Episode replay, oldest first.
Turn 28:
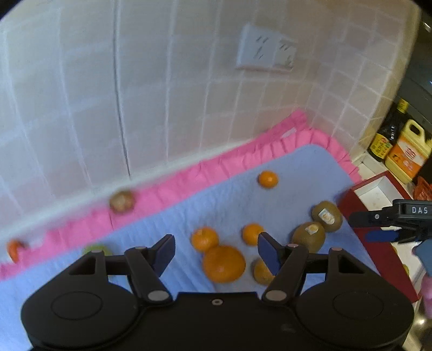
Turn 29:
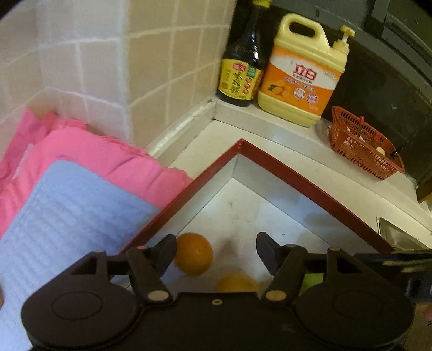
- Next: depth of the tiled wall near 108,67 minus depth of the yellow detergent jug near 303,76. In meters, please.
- My estimate is -0.158 m.
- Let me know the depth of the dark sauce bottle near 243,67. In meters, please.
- 0.325 m or so.
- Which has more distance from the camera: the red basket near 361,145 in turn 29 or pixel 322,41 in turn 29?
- Farther: the red basket near 361,145 in turn 29
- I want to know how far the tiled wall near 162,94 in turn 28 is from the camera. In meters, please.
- Depth: 0.273 m.
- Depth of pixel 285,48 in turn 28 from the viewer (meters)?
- Pixel 285,48 in turn 28 sits about 0.328 m away.
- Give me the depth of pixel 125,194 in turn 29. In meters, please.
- I'd say 0.216 m.
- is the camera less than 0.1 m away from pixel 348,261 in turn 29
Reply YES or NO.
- YES
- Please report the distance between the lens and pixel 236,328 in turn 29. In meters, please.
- I'd estimate 0.045 m.
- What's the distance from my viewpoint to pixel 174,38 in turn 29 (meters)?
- Estimated at 0.186 m.
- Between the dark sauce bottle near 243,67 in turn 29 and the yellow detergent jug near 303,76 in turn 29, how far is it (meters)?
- Roughly 0.113 m in a straight line.
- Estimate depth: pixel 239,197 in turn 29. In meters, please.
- 0.247 m from the camera.
